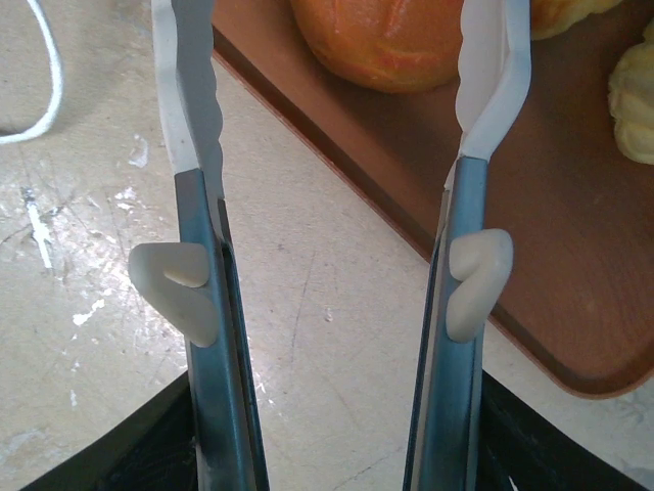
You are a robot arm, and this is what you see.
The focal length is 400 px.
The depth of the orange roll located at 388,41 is 147 mm.
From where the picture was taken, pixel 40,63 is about 174 mm away.
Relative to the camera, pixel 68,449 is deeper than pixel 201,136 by 119 mm.
